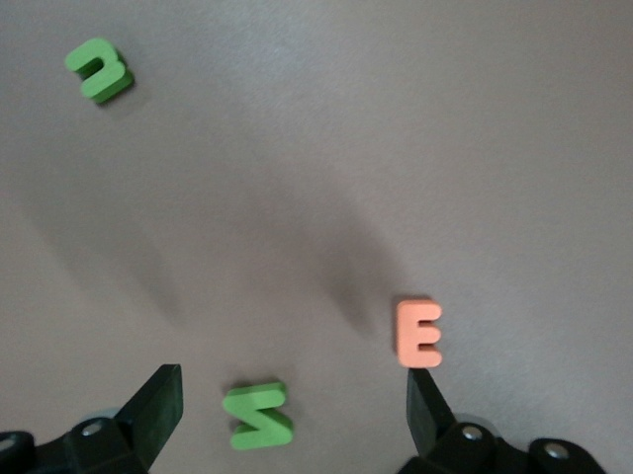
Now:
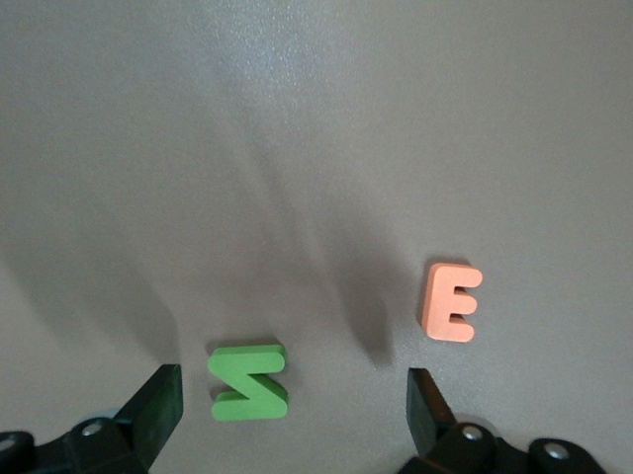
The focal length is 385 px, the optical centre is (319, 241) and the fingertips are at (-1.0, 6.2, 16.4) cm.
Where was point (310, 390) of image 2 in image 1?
[311, 418]
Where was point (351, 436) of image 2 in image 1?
[352, 454]
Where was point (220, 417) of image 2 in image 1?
[238, 446]
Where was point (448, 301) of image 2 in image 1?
[415, 333]
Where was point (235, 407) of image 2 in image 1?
[250, 437]
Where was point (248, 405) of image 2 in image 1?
[260, 435]
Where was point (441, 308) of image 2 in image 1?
[410, 339]
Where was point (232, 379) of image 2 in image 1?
[244, 414]
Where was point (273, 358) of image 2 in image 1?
[275, 394]
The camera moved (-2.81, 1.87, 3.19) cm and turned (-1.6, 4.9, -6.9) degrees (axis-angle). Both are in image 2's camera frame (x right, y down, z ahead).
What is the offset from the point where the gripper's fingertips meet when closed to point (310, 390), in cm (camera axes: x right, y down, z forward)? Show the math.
In image 1: (311, 418)
Lens distortion: small
Without the rotation = (311, 418) rotated by (1.6, -4.9, 6.9) degrees = (258, 402)
Shift in x = 258 − 310 = -52 px
Pixels from centre = 258 − 319 = -61 px
Depth = (focal length × move right − pixels from centre × move ahead) ÷ shift = (385 × (-2.81) − (-61) × 3.19) ÷ (-52) = (-1081.85 − (-194.59)) ÷ (-52) = -887.26 ÷ (-52) = 17.1 cm
Right of the camera = (x − centre x) × depth ÷ focal length = (310 − 319) × 17.1 ÷ 385 = -0.4 cm
Down from the camera = (y − centre y) × depth ÷ focal length = (390 − 241) × 17.1 ÷ 385 = 6.6 cm
From the fingertips = (right, down, depth) − fingertips = (-0.4, 6.6, 17.1) − (-1.0, 6.2, 16.4) = (0.6, 0.4, 0.7) cm
If I closed now, would that point be between the fingertips? maybe
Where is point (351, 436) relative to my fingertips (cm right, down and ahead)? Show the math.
In image 1: (352, 454)
Lens distortion: small
Without the rotation = (352, 454) rotated by (1.6, -4.9, 6.9) degrees = (294, 440)
Shift in x = 294 − 351 = -57 px
Pixels from centre = 294 − 319 = -25 px
Depth = (focal length × move right − pixels from centre × move ahead) ÷ shift = (385 × (-2.81) − (-25) × 3.19) ÷ (-57) = (-1081.85 − (-79.75)) ÷ (-57) = -1002.1 ÷ (-57) = 17.6 cm
Right of the camera = (x − centre x) × depth ÷ focal length = (351 − 319) × 17.6 ÷ 385 = 1.5 cm
Down from the camera = (y − centre y) × depth ÷ focal length = (436 − 241) × 17.6 ÷ 385 = 8.9 cm
From the fingertips = (right, down, depth) − fingertips = (1.5, 8.9, 17.6) − (-1.0, 6.2, 16.4) = (2.5, 2.7, 1.2) cm
If I closed now, would that point be between the fingertips? no
